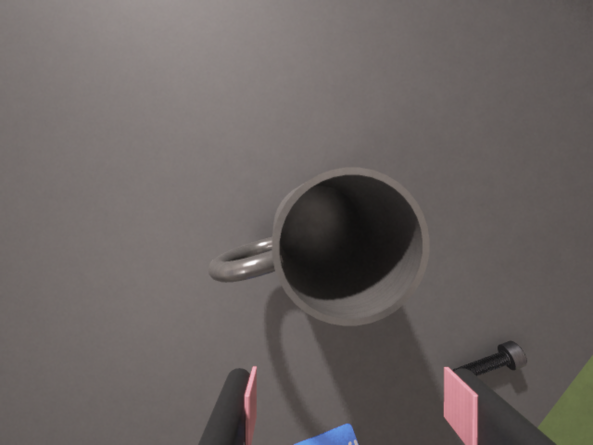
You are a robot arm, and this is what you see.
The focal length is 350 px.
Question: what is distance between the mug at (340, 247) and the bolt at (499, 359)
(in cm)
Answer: 14.3 cm.

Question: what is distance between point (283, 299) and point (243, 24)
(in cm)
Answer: 19.7 cm.

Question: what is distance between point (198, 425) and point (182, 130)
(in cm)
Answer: 21.5 cm.

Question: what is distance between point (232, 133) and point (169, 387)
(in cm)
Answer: 18.9 cm.

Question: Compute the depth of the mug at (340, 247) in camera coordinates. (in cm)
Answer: 25.2 cm.

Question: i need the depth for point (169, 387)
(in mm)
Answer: 254 mm.

